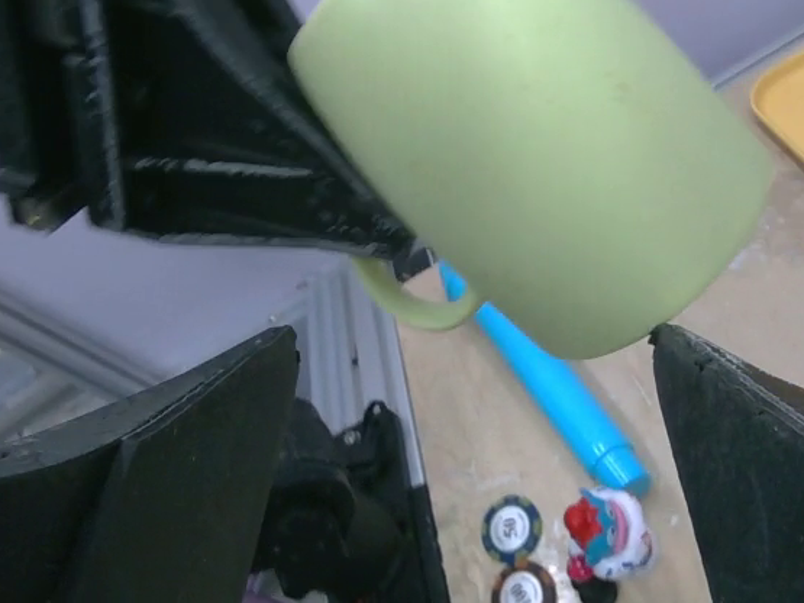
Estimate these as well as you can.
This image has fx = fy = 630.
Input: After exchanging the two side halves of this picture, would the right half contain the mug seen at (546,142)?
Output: No.
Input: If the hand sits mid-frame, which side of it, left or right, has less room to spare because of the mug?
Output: Right.
